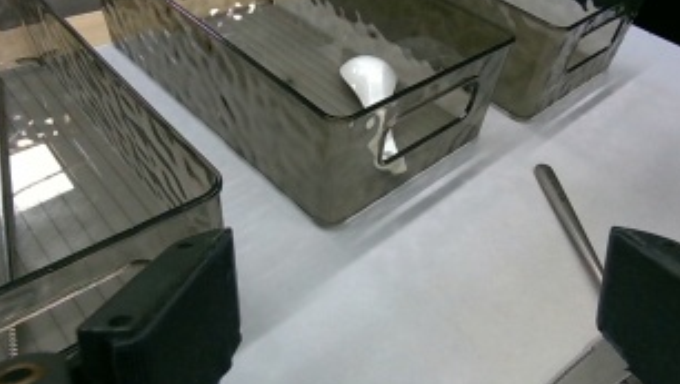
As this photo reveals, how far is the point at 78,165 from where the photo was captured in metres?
0.292

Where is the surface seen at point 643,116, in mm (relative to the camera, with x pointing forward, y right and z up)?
(381, 252, 63)

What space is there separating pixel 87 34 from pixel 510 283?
0.366 meters

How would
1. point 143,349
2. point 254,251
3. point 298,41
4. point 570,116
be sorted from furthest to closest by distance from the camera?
point 298,41, point 570,116, point 254,251, point 143,349

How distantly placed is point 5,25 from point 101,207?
16.4 cm

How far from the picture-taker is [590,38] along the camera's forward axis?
1.152ft

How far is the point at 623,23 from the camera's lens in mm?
384

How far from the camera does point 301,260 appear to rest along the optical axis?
256mm

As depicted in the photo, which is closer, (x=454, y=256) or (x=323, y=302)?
(x=323, y=302)

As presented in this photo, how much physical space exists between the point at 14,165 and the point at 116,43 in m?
0.140

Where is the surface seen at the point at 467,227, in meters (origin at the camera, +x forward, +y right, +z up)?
(0.281, 0.076, -0.021)

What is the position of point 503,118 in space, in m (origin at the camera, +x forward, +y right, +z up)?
(0.364, 0.126, 0.056)

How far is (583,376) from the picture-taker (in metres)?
0.216

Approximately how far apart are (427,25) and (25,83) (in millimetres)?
274

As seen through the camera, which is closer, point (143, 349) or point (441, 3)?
point (143, 349)

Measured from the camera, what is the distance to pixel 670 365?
0.241 feet

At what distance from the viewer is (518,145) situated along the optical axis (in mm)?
342

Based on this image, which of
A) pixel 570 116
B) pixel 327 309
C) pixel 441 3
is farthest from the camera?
pixel 570 116

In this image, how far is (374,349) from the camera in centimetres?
22.1

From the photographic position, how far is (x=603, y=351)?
0.739 ft

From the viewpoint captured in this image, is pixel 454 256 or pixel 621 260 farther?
pixel 454 256

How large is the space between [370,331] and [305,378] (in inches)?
1.48

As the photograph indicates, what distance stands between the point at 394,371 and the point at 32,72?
0.318 m
